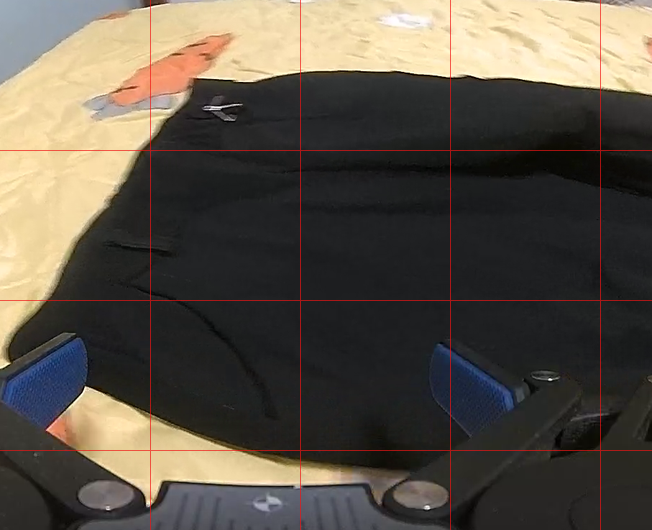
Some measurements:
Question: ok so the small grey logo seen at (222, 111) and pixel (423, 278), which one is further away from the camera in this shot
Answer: The small grey logo seen at (222, 111)

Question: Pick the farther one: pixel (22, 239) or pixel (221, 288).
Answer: Pixel (22, 239)

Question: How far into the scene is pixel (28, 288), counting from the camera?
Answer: Roughly 25.0 centimetres

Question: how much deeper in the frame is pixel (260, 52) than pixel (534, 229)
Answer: Roughly 24.3 centimetres

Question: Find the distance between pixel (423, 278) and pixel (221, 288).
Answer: Roughly 9.1 centimetres

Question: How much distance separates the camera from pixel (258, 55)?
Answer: Roughly 49.7 centimetres

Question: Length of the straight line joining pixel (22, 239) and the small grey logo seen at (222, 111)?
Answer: Roughly 17.3 centimetres

